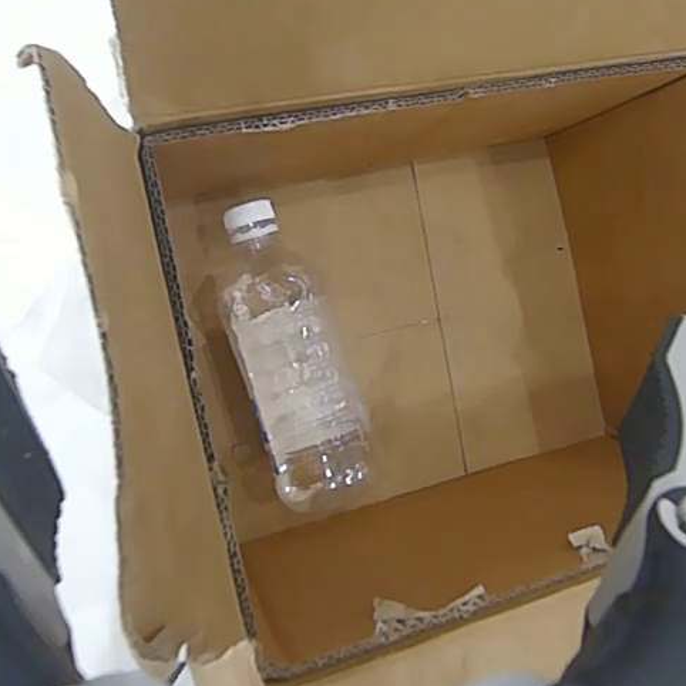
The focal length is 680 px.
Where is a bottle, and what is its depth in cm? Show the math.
Position in the image: (289, 357)
Edges: (243, 204), (337, 503)
Size in the image = sqrt((337 - 243)^2 + (503 - 204)^2) = 313 px
Real size ≈ 19.0 cm
Distance from the camera = focal length * real size / size in the image = 680 * 19.0 / 313 = 41.3 cm
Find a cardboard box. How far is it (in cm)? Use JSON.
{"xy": [454, 23], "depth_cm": 27.9}
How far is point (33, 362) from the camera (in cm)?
40.8
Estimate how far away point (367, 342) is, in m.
0.45
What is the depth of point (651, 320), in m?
0.43
